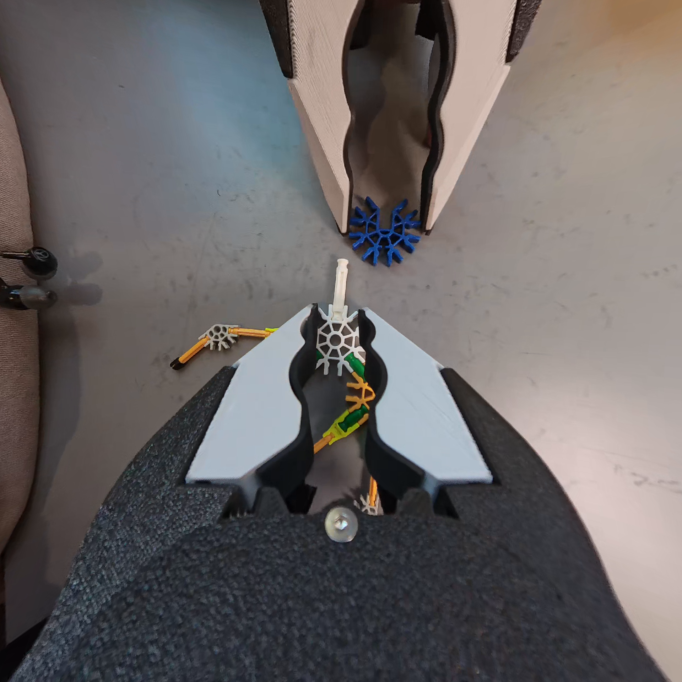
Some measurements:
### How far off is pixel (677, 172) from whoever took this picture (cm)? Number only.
14.8

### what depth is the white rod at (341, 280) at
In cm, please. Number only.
15.2

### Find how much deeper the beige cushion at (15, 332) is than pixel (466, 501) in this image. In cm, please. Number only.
8.6

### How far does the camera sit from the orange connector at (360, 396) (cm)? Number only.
15.6

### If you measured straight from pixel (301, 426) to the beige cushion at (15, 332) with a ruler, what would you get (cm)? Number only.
17.3

